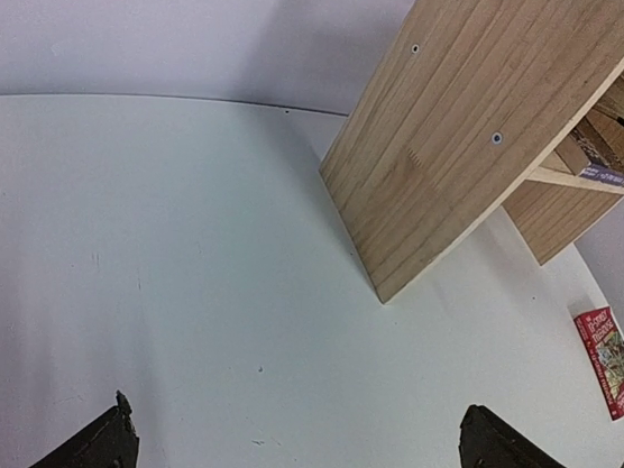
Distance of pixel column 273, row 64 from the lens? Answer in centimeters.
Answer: 51.5 cm
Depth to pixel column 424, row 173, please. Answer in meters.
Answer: 0.340 m
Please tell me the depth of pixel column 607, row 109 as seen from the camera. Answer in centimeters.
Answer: 46.2 cm
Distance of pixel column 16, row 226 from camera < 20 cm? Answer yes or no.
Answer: no
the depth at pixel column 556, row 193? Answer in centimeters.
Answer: 56.2 cm
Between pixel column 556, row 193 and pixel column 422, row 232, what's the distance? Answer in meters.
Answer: 0.387 m
